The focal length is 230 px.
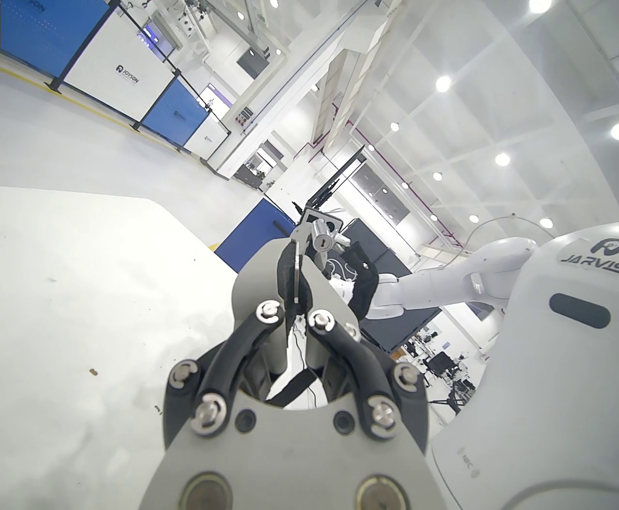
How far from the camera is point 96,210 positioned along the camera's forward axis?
439 mm

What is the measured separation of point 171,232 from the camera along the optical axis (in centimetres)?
60.8

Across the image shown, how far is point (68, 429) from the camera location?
0.607 ft

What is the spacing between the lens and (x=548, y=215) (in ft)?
15.286

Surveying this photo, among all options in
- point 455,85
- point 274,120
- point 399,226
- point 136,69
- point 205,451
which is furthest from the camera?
point 399,226

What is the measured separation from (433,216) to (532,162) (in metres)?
3.151

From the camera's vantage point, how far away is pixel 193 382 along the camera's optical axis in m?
0.084

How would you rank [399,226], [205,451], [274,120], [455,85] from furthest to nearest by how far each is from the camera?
[399,226] → [274,120] → [455,85] → [205,451]

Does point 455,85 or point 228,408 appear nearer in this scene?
point 228,408

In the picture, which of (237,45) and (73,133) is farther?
(237,45)

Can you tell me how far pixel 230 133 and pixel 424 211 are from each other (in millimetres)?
6156

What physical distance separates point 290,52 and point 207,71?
240.6 cm

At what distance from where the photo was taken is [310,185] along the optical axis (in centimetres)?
746.5

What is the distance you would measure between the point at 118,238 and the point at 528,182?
6776mm

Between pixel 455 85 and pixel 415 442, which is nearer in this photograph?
pixel 415 442

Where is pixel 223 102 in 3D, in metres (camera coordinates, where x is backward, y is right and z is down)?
(-6.095, -1.971, -4.243)

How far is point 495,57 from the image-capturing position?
129.98 inches

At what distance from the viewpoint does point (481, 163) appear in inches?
198.13

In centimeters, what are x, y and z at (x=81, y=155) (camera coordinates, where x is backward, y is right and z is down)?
(-186.9, -185.0, -89.0)

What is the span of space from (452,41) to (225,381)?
5950 millimetres

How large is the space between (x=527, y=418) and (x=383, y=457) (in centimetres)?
36.7

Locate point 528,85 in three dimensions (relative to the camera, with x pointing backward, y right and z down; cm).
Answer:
(-323.3, 366.7, -274.3)

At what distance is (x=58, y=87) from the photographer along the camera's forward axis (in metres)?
2.228
